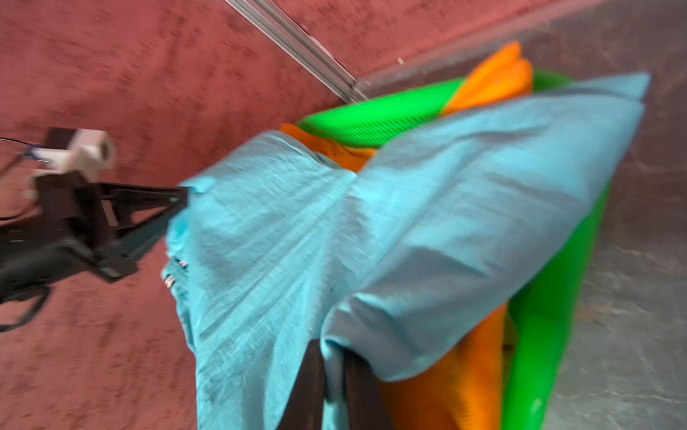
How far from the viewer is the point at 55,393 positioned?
0.321 meters

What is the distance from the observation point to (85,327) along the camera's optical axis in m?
0.334

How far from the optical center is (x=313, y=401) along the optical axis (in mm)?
65

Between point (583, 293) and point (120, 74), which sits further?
point (120, 74)

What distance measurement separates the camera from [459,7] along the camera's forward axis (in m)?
0.308

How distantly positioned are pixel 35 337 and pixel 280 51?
0.533 m

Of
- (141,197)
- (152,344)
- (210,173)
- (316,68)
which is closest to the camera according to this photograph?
(141,197)

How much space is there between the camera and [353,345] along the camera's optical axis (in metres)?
0.083

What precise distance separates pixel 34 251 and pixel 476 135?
12.32 inches

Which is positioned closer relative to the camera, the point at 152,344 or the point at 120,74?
the point at 120,74

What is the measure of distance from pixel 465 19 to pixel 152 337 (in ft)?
2.022

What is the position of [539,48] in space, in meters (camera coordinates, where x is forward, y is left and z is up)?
(0.260, -0.197, 0.156)

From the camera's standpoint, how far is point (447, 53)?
1.130 feet

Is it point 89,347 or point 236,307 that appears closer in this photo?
point 236,307

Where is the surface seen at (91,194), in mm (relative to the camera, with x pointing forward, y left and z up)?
(218, 230, 17)

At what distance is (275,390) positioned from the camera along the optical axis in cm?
16.4

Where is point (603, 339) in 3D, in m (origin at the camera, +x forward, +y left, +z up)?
(0.175, -0.172, -0.077)

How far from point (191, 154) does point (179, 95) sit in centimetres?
8.1

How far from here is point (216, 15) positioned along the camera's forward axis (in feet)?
1.275

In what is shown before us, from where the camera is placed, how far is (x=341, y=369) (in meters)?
0.080

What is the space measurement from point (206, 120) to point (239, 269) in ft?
0.938

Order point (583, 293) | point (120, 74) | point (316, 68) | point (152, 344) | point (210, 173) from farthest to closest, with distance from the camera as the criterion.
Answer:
point (316, 68), point (152, 344), point (120, 74), point (210, 173), point (583, 293)

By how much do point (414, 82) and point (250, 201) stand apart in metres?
0.288
